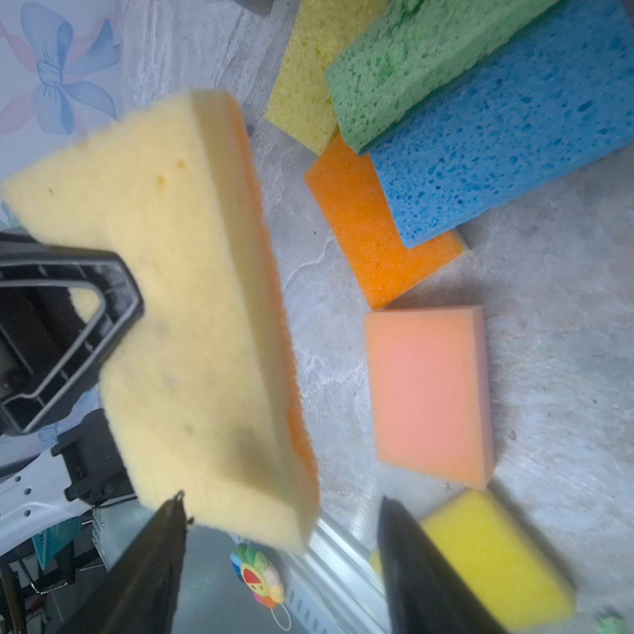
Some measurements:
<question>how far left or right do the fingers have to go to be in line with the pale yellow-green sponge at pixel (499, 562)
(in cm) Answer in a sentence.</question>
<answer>In the left-right direction, the pale yellow-green sponge at pixel (499, 562) is displaced from the claw by 14 cm right.</answer>
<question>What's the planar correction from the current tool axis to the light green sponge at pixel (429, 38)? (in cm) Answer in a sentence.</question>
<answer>Aligning the claw with the light green sponge at pixel (429, 38) in the gripper frame takes 8 cm right and 13 cm up.</answer>
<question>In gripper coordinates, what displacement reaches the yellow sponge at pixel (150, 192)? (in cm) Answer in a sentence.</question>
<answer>Measured from the fingertips in the end effector's frame, the yellow sponge at pixel (150, 192) lies 3 cm left, 7 cm up and 3 cm forward.</answer>
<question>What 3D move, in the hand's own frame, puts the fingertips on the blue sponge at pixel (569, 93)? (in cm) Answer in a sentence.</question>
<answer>In the end effector's own frame, reaching the blue sponge at pixel (569, 93) takes a move of 14 cm right, 10 cm up and 13 cm forward.</answer>
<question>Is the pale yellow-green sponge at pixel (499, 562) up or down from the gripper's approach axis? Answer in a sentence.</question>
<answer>In the gripper's frame, the vertical direction toward the pale yellow-green sponge at pixel (499, 562) is down.</answer>
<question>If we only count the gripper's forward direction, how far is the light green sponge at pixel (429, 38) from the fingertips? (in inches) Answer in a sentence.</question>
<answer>To be level with the light green sponge at pixel (429, 38), the gripper must still advance 7 in.</answer>
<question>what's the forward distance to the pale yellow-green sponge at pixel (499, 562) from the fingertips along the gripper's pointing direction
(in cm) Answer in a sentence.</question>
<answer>Ignoring sideways offset, the pale yellow-green sponge at pixel (499, 562) is ahead of the fingertips along the approach axis by 7 cm.</answer>
